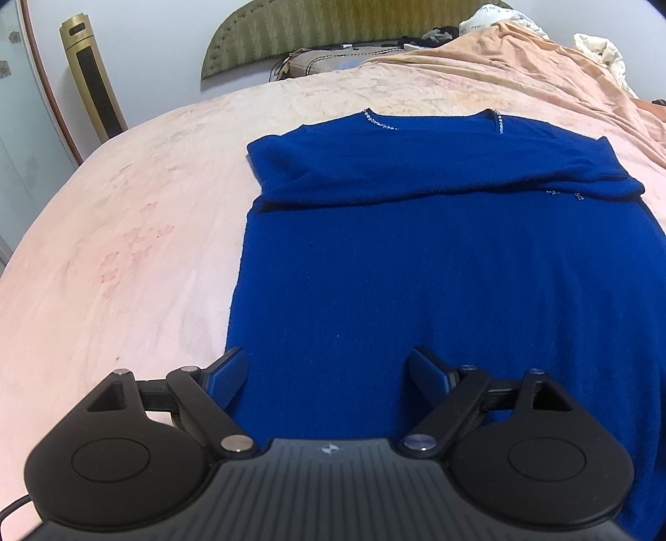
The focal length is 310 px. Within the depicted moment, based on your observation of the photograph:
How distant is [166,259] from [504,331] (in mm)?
254

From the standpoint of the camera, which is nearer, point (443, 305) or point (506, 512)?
point (506, 512)

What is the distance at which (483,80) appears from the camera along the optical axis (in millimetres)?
478

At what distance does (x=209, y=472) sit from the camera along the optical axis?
0.167 ft

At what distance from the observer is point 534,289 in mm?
163

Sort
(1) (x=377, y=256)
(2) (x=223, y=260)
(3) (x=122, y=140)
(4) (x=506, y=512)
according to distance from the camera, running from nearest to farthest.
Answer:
(4) (x=506, y=512) < (1) (x=377, y=256) < (2) (x=223, y=260) < (3) (x=122, y=140)

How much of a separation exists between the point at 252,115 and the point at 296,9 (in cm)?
108.0

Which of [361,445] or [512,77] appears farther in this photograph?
[512,77]

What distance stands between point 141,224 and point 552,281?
0.366 meters

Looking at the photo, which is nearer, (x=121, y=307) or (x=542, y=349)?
(x=542, y=349)

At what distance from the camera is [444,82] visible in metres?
0.486

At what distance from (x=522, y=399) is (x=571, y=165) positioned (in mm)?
295

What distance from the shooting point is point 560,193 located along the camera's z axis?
0.757 feet

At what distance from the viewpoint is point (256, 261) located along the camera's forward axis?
0.214 m

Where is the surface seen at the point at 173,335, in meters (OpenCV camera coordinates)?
(-0.102, 0.038, 0.185)

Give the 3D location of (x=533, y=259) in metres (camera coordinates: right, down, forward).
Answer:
(0.141, -0.012, 0.181)

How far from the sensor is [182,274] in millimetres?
223

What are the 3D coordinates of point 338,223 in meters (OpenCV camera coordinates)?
(0.007, -0.040, 0.231)

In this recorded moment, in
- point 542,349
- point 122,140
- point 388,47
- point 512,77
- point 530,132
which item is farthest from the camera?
point 388,47

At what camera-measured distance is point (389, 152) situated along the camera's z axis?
287 mm

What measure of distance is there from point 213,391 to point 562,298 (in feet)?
0.634

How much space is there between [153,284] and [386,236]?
18.3 centimetres

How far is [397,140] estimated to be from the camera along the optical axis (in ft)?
1.006
